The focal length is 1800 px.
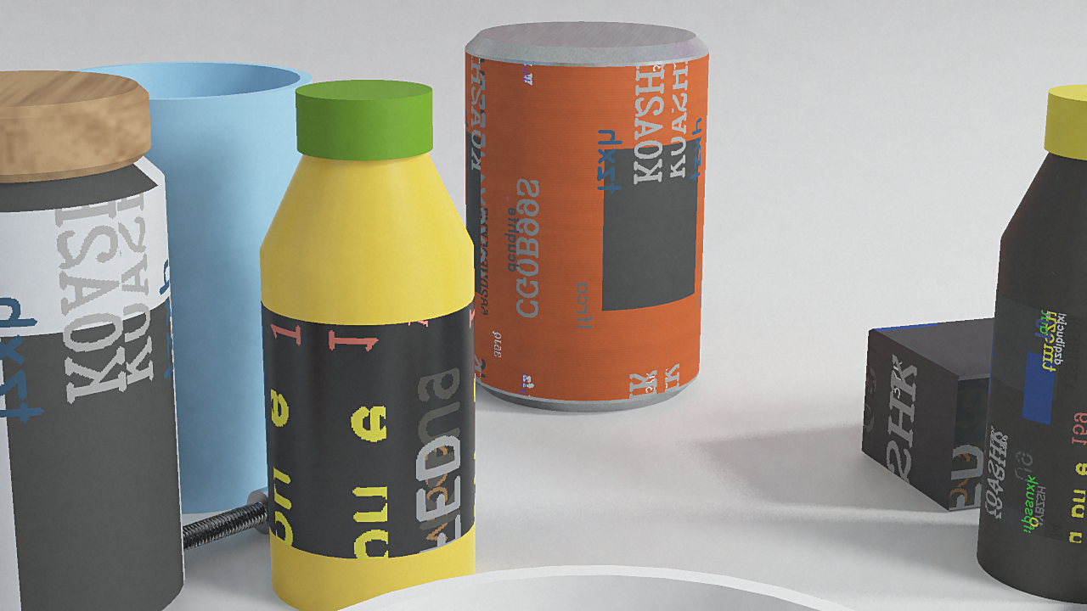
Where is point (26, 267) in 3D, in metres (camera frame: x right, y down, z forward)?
(-0.102, -0.007, 0.354)

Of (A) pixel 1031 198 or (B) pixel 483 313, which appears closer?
(A) pixel 1031 198

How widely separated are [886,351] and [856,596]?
0.095 m

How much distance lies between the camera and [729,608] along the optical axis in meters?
0.219

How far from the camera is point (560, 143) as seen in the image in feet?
1.697

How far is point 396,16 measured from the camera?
157.8 centimetres

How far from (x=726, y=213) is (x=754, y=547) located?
38.4 centimetres

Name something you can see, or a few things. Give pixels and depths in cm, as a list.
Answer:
- can [586,211]: 52.1 cm

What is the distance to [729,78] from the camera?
122.4cm

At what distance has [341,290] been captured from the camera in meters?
0.382

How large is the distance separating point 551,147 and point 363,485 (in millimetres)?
157

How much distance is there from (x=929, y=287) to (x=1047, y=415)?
28.6 centimetres

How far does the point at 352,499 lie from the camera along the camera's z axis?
0.394 m

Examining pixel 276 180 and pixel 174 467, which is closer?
pixel 174 467

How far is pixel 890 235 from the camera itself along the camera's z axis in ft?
2.533

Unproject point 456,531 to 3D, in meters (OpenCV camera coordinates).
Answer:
(-0.020, 0.051, 0.408)

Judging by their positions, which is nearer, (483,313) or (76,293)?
(76,293)

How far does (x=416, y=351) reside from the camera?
38.8 cm
